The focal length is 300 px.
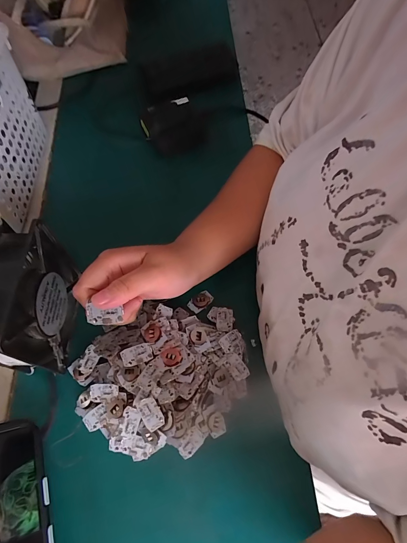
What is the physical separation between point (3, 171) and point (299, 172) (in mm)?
338

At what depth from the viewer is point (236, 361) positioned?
0.309m

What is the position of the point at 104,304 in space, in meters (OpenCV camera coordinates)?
(-0.077, 0.027, 0.229)

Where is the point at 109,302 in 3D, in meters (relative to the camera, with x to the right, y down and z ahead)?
(-0.073, 0.025, 0.230)

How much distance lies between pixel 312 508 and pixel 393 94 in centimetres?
32.0

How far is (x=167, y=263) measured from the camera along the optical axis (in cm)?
25.4

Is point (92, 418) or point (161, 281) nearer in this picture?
point (161, 281)

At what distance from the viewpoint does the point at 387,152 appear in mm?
197

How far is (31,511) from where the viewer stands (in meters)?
0.229

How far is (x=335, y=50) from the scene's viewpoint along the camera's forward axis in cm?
26.0

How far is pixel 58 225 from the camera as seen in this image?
0.460 m

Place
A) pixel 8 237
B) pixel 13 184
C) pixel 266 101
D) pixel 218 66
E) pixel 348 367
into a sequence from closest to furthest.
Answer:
pixel 348 367
pixel 8 237
pixel 13 184
pixel 218 66
pixel 266 101

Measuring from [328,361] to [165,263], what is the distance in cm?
14.5

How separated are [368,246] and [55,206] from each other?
1.322ft

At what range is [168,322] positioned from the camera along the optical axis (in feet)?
1.017

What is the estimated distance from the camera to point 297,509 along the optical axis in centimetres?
24.5

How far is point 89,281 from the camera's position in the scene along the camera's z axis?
0.775 feet

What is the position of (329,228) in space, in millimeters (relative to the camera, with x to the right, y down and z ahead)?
(93, -30, 226)

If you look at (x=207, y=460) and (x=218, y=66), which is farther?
(x=218, y=66)

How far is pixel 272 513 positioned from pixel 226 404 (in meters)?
0.100

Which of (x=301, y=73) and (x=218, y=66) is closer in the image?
(x=218, y=66)

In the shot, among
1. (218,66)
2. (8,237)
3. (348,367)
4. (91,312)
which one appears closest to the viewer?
(348,367)

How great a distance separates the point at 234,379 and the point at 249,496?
0.106 meters
